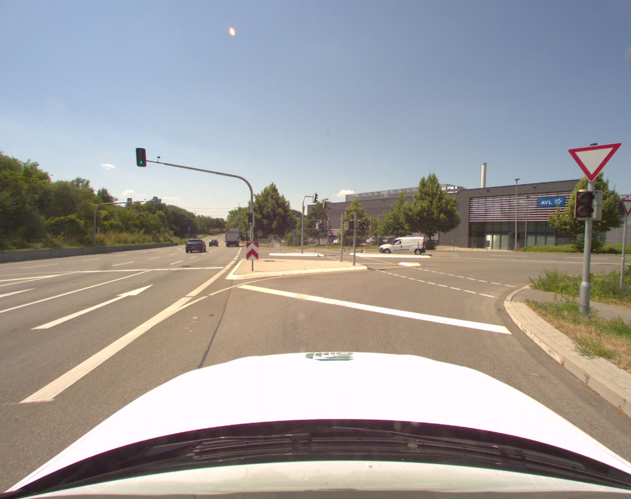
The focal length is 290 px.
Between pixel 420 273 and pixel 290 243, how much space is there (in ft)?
185

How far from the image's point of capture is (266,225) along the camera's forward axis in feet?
166

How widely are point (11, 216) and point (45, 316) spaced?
1131 inches

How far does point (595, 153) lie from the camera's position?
586 cm

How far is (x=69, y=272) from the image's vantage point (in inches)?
576

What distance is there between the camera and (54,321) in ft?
19.0

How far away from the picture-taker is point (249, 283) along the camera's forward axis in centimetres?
1044

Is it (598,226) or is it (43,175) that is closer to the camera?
(598,226)

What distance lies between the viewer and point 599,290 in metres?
9.24

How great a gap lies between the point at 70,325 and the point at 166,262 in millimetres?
15995

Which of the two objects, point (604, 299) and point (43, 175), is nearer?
point (604, 299)

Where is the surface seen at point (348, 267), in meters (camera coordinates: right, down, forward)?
(1.84, 0.96, 16.31)

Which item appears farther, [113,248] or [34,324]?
[113,248]

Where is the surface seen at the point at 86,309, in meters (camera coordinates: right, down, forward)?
(-5.03, 1.31, 6.67)

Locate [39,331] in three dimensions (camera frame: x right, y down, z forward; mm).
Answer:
(-4670, 1359, 5181)

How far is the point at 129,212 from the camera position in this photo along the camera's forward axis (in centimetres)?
5302

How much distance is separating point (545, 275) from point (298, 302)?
9.89 m

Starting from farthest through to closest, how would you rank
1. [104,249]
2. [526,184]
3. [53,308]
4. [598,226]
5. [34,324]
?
[526,184] > [104,249] > [598,226] > [53,308] > [34,324]

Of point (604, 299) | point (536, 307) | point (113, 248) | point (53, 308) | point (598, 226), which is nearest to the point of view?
point (536, 307)

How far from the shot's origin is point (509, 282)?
12.6m

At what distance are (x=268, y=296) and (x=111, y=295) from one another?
4.41 meters

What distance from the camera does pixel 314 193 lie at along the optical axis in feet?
103

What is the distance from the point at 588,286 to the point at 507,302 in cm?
485
